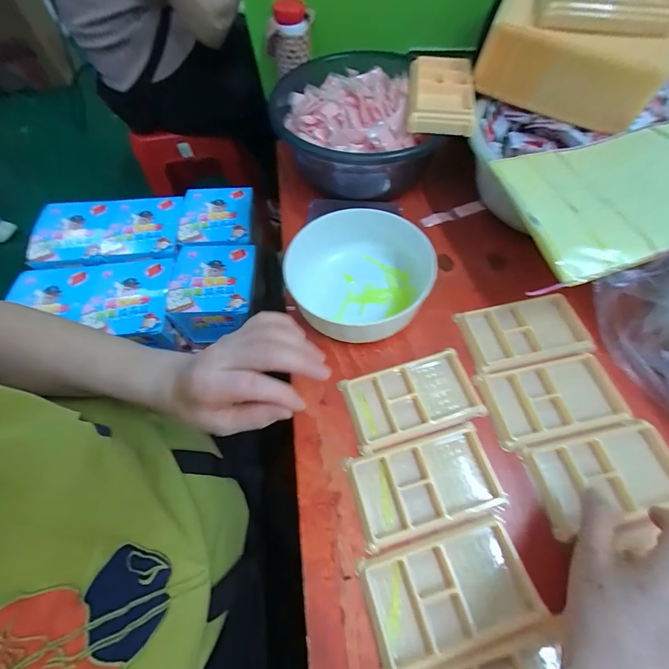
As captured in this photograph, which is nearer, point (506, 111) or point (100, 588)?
point (100, 588)

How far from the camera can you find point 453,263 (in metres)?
0.444

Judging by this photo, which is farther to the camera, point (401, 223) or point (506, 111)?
point (506, 111)

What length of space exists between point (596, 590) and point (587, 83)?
54.4cm

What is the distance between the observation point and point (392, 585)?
28.0 centimetres

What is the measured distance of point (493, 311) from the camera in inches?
15.42

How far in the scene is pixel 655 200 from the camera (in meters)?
0.413

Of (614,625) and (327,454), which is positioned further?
(327,454)

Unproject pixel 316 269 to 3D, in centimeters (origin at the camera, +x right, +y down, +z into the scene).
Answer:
(-2.4, -8.5, 42.3)

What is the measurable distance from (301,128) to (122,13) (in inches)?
26.01

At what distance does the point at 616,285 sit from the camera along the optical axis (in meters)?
0.343

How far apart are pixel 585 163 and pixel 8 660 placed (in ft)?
2.077

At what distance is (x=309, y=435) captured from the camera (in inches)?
13.22

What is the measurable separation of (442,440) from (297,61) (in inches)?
23.58

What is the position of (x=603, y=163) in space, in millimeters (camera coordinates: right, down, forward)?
(330, -210, 398)

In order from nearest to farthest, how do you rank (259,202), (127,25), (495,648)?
(495,648), (127,25), (259,202)

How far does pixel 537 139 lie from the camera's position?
442 mm

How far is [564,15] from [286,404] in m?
0.489

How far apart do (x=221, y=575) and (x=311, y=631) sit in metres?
0.104

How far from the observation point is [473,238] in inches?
17.93

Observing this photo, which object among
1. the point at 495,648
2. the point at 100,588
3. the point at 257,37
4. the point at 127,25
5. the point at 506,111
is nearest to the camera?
the point at 100,588

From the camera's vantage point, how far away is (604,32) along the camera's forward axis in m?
0.353

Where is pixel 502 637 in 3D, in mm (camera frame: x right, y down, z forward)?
(131, 236, 252)
